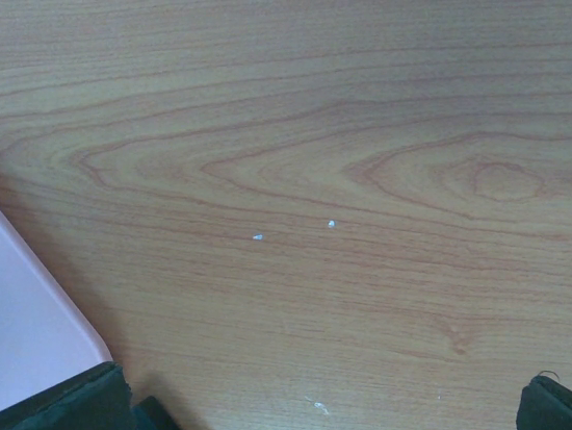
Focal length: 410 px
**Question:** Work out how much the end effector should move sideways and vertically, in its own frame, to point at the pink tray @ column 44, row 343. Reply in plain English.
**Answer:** In the gripper's frame, pointing the fingers straight at the pink tray @ column 44, row 343 calls for a shift of 0.147 meters to the left and 0.062 meters down.

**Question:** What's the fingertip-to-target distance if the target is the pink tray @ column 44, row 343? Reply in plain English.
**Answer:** From the fingertips, the distance to the pink tray @ column 44, row 343 comes to 0.184 meters.

